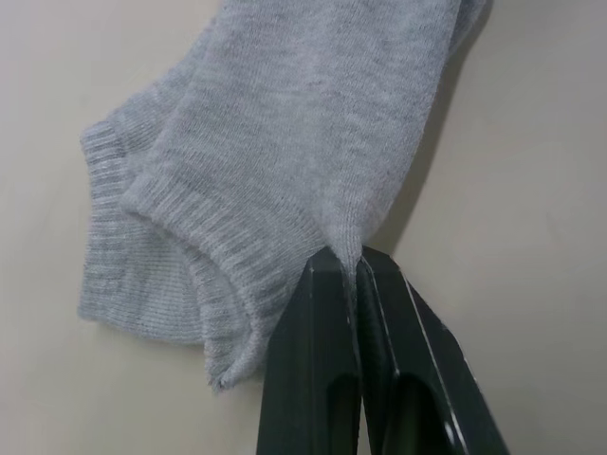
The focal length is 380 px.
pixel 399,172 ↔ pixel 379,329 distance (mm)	46
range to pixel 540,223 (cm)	10.0
